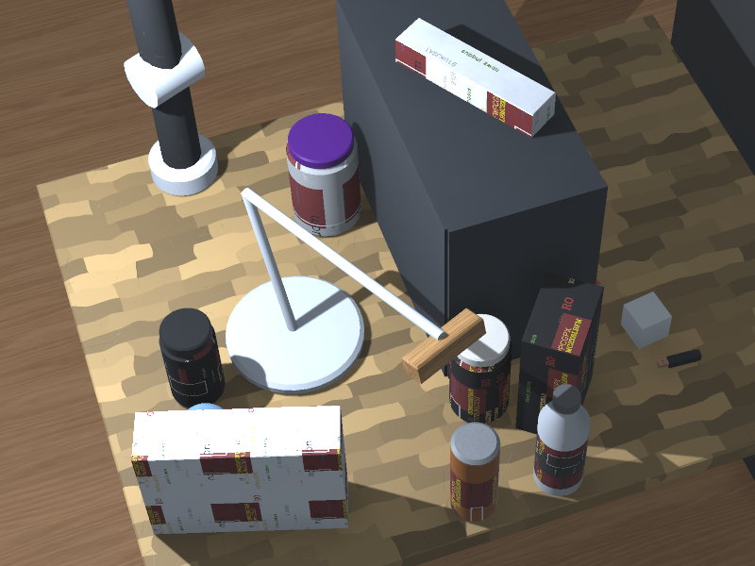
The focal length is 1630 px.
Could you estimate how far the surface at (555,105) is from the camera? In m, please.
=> As far as I can tell, the surface at (555,105) is 1.81 m from the camera.
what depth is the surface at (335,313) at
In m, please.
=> From the viewpoint of this photo, the surface at (335,313) is 1.98 m away.
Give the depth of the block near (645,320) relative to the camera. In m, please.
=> The block near (645,320) has a depth from the camera of 1.93 m.
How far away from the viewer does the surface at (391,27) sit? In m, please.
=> From the viewpoint of this photo, the surface at (391,27) is 1.89 m away.
